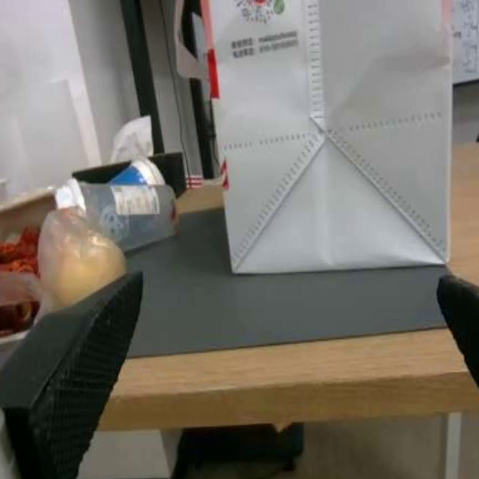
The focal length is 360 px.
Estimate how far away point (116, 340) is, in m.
0.104
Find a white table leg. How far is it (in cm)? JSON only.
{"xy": [452, 462], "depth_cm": 84.2}
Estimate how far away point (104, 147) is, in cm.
86.1
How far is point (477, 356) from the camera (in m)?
0.103
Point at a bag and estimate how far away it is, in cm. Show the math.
Location: (331, 105)
Endpoints: (217, 136), (450, 132)
Span in the image = √((450 − 217)² + (136 − 132)²) = 233 px
Real span ≈ 18.3 cm
Distance = focal length × real span / span in the image = 360 × 18.3 / 233 = 28.3 cm
